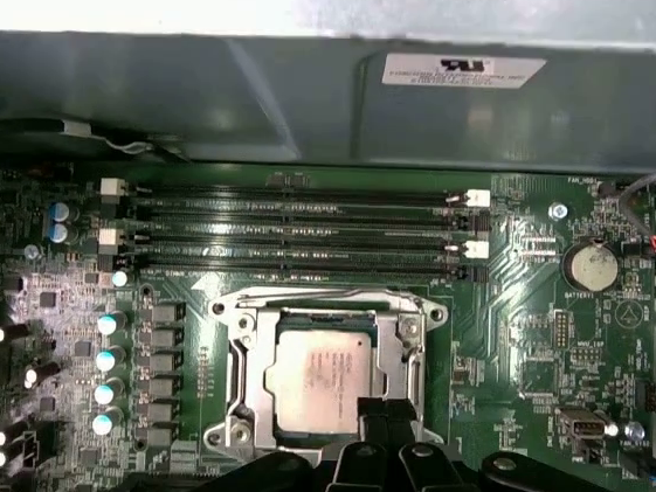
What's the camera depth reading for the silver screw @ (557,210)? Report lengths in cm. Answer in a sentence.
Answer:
The silver screw @ (557,210) is at a depth of 20.2 centimeters.
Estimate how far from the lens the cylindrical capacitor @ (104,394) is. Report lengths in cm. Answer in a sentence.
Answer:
From where the picture was taken, the cylindrical capacitor @ (104,394) is about 19.0 centimeters away.
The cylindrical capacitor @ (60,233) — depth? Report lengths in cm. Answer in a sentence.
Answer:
The camera is separated from the cylindrical capacitor @ (60,233) by 19.2 centimeters.
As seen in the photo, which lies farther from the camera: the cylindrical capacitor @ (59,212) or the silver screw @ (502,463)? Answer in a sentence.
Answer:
Checking the cylindrical capacitor @ (59,212) against the silver screw @ (502,463), the farther from the camera turns out to be the cylindrical capacitor.
